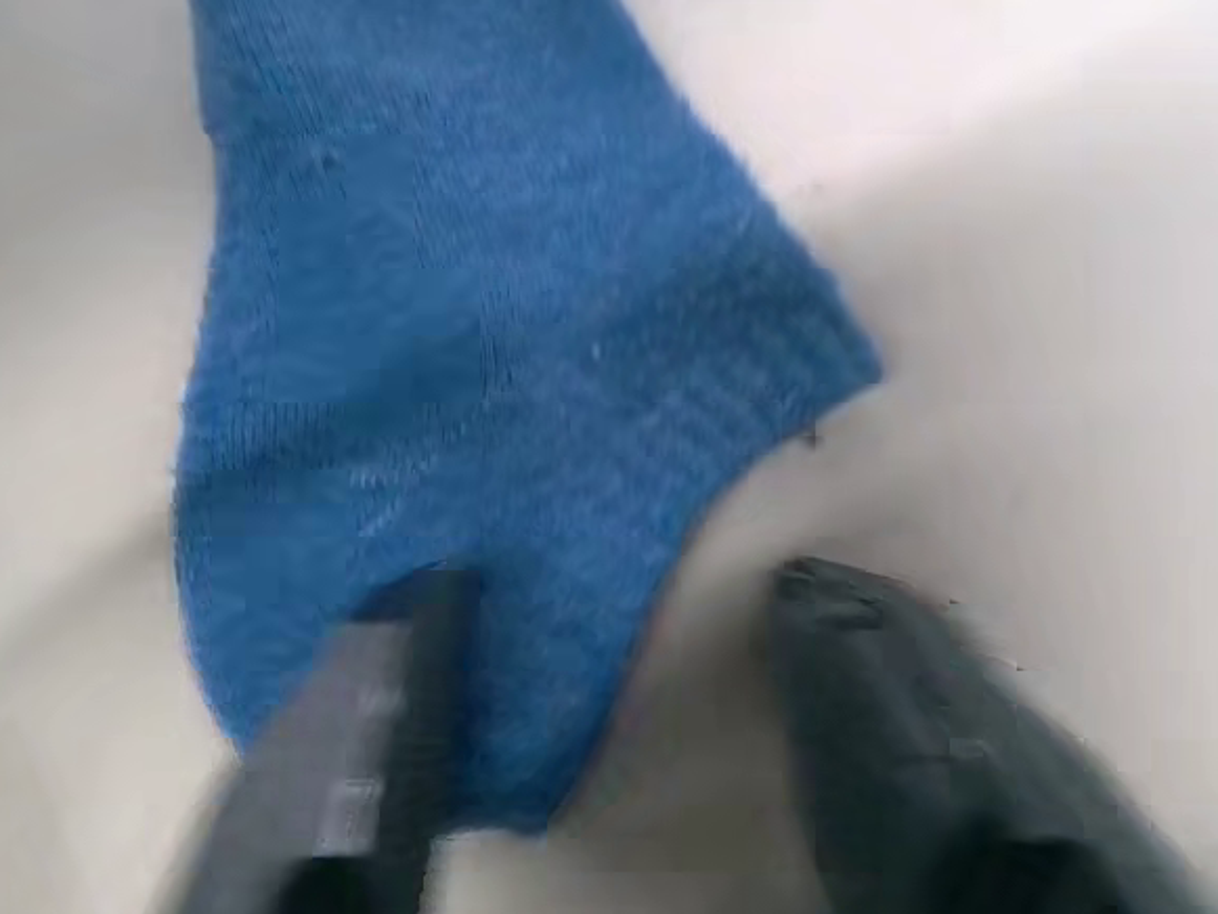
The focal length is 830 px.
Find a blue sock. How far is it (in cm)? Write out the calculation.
Position in the image: (512, 319)
Edges: (186, 401), (808, 423)
Apparent size = √((808 − 186)² + (423 − 401)²) = 622 px
Real size ≈ 8.1 cm
Depth = focal length × real size ÷ apparent size = 830 × 8.1 ÷ 622 = 10.8 cm
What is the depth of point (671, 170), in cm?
10.3
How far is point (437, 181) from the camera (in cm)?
10.8
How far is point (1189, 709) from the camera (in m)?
0.089
